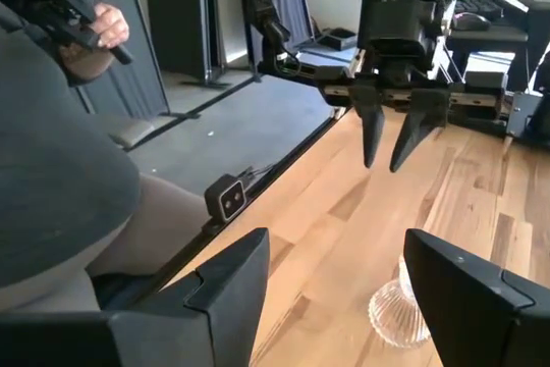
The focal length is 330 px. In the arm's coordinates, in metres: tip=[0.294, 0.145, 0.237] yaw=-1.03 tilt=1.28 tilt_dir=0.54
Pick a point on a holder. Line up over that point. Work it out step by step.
Holder: pixel (399, 310)
Spot straight below the gripper: below the picture
Gap right in the picture ≈ 0.086 m
Gap up in the picture ≈ 0.123 m
Picture right, in the arm's axes = (cos(yaw), sin(yaw)) = (cos(-1.03), sin(-1.03)) = (0.515, -0.857)
Picture up, in the arm's axes = (-sin(yaw), cos(yaw)) = (0.857, 0.515)
Move = gap right · picture right + gap up · picture up = 0.086 · (0.515, -0.857) + 0.123 · (0.857, 0.515) = (0.150, -0.010) m
Target = tip + move = (0.294, 0.145) + (0.150, -0.010) = (0.444, 0.135) m
Distance to move = √(0.150² + (-0.010)²) = 0.150 m
Lined up before moving (within 0.02 m)? 0.150 ≥ 0.02, so no
